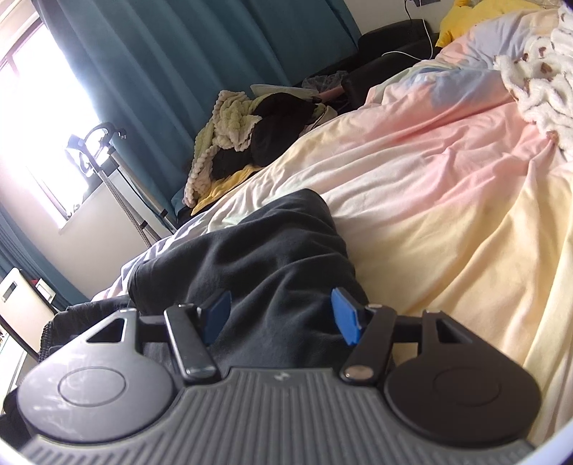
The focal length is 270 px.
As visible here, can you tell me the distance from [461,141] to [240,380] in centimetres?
36.4

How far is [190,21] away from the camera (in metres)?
1.06

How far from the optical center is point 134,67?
3.514 ft

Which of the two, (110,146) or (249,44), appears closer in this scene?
(110,146)

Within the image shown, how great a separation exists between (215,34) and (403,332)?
5.218 ft

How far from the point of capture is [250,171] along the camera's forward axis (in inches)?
41.55

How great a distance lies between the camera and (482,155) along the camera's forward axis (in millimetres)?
244

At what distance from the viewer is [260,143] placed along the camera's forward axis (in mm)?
1009

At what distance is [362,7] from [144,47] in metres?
1.31

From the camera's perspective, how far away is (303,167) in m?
0.44

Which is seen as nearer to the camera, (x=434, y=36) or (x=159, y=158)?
(x=434, y=36)

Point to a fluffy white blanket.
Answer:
(537,82)

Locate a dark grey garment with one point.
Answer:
[258, 247]

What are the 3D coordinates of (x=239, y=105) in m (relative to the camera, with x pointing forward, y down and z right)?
(1.102, -0.562, -0.186)

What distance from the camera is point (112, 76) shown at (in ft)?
3.42

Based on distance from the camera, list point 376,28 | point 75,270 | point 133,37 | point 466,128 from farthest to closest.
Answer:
point 75,270 → point 376,28 → point 133,37 → point 466,128

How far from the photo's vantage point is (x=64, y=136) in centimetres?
119.4

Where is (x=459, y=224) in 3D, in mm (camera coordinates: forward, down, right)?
(202, -5, 161)

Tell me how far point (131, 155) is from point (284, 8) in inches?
48.22

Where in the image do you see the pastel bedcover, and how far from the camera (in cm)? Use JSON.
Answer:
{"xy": [430, 186], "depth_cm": 25.9}
